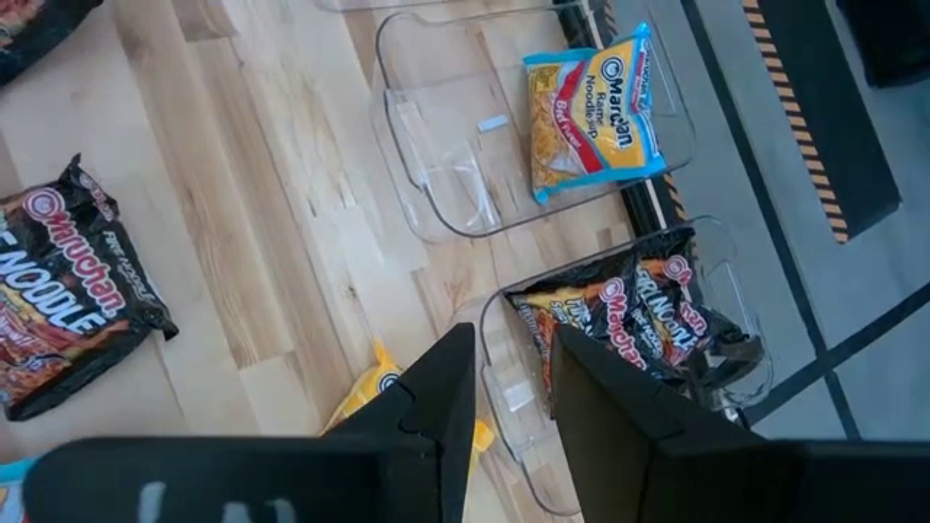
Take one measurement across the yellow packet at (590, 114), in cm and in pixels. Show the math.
Actual size ≈ 13.1 cm
Edge pixels: (583, 48), (599, 182)
Size in pixels = sqrt((599 - 583)^2 + (182 - 48)^2) = 135 px
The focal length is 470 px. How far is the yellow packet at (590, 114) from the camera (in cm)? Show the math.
Depth = focal length * actual size / size in pixels = 470 * 13.1 / 135 = 45.6 cm
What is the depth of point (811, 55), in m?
1.94
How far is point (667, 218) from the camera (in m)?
0.50
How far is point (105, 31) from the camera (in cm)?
35.2
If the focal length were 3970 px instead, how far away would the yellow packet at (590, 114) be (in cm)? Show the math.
Depth = focal length * actual size / size in pixels = 3970 * 13.1 / 135 = 385.2 cm
